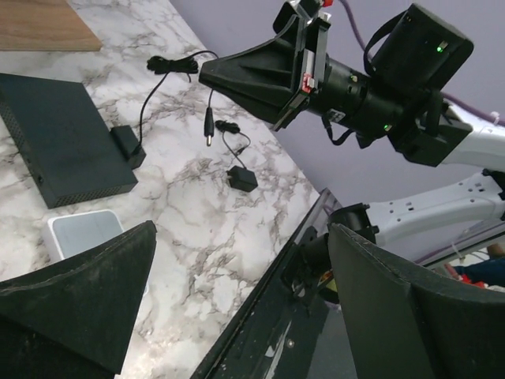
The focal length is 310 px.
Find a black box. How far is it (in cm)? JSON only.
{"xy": [76, 163], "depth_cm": 33.6}
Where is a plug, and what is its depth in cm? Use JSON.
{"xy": [123, 136], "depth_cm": 39.6}
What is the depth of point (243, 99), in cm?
28.0
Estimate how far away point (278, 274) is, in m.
0.52
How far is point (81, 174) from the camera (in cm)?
33.4
